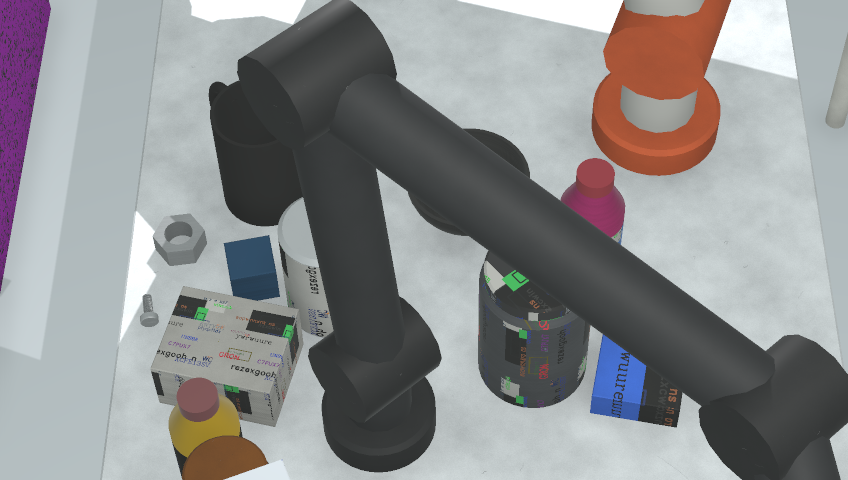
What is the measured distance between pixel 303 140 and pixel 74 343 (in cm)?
131.8

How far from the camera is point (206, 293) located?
56.12 inches

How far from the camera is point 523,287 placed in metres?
1.32

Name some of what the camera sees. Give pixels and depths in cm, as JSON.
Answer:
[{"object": "box", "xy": [230, 351], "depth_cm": 139.2}, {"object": "cube", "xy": [252, 268], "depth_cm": 145.8}]

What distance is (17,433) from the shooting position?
225.5 centimetres

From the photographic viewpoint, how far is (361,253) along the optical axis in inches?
47.42

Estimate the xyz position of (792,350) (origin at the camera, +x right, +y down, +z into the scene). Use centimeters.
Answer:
(23.3, 7.0, 111.4)

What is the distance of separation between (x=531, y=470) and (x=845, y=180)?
4.014ft

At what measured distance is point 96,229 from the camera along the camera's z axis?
8.014ft

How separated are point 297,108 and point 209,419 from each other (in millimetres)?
316

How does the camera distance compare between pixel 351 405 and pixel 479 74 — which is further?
pixel 479 74

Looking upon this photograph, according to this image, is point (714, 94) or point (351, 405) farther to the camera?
point (714, 94)

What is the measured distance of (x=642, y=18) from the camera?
142.7 centimetres

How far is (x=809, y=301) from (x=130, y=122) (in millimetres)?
1331

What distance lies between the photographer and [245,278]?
1455 millimetres

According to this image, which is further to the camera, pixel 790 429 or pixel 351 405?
pixel 351 405

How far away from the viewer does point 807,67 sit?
259.2 centimetres

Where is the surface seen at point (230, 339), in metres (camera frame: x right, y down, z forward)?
(-0.153, 0.079, 1.399)
